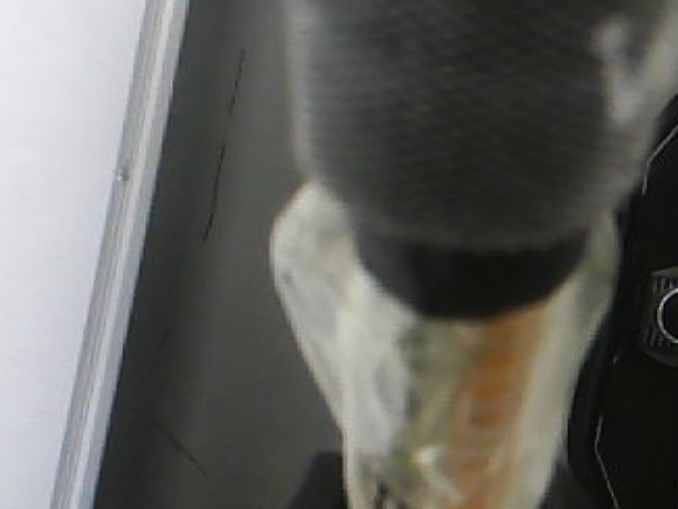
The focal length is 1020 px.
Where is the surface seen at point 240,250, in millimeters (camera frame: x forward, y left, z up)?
(1075, 102, 4)

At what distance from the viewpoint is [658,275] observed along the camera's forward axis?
86.3cm

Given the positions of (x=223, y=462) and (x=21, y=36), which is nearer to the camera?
(x=21, y=36)

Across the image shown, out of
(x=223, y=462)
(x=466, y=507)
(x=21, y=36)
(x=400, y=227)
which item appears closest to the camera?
(x=400, y=227)

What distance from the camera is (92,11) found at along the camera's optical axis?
1.230ft

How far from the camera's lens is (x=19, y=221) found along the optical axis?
1.190 feet

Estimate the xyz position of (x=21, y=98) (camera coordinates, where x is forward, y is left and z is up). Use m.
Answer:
(0.358, 0.105, 0.052)

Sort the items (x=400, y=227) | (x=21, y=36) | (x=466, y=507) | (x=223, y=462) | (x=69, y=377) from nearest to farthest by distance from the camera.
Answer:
(x=400, y=227), (x=466, y=507), (x=21, y=36), (x=69, y=377), (x=223, y=462)

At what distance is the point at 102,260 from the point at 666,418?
0.615m

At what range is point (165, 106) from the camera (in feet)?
1.316

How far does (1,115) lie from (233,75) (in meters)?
0.747

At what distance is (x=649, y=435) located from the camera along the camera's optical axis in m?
0.872

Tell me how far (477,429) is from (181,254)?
1.026 meters

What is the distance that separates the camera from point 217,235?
3.544 ft

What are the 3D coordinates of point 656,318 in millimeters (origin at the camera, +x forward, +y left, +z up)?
(835, -266, -54)

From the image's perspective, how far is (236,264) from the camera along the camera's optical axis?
3.528 ft

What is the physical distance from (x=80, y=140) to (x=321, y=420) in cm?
71.1

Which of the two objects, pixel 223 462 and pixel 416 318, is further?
pixel 223 462

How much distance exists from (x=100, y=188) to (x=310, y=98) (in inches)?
13.15

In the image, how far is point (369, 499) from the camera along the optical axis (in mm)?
90

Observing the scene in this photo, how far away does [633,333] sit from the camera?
890mm

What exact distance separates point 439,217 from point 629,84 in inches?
0.52

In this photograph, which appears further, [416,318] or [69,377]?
[69,377]
